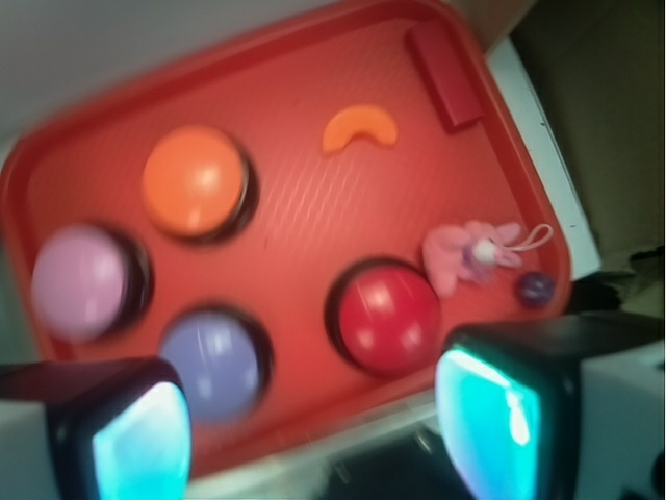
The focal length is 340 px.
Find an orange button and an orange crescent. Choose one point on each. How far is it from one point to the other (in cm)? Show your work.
Orange button: at (195, 174), depth ~ 24.5 cm
Orange crescent: at (368, 120), depth ~ 27.3 cm
Gap in the image plane ~ 13.9 cm
Depth gap = 27.3 - 24.5 = 2.8 cm
Straight-line distance = sqrt(gap in the image plane**2 + depth gap**2) = sqrt(13.9**2 + 2.8**2) = 14.2 cm
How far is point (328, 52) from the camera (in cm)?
29.1
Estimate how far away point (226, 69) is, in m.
0.284
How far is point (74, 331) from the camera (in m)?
0.241
